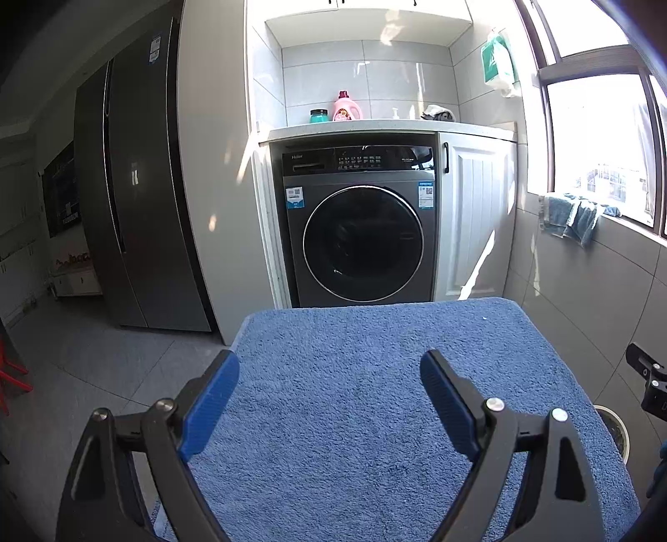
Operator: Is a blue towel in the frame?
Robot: Yes
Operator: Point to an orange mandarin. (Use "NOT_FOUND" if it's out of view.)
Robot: NOT_FOUND
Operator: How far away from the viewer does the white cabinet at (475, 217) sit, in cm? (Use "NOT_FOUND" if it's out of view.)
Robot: 94.2 cm
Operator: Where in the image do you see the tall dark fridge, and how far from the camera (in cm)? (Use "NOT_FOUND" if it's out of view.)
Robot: (138, 200), 93.8 cm
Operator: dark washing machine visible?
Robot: Yes
